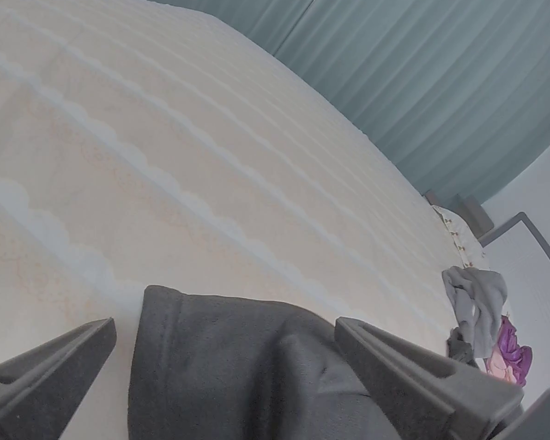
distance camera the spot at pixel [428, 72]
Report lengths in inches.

Looks like 42.9in.

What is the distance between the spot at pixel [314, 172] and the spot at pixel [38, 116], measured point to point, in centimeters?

About 30.5cm.

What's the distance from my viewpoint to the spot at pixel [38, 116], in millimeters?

Around 98mm.

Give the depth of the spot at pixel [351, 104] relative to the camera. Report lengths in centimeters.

The depth is 128.6cm.

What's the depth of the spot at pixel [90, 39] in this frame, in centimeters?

I'd estimate 18.0cm.

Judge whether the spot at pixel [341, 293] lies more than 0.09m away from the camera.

Yes.

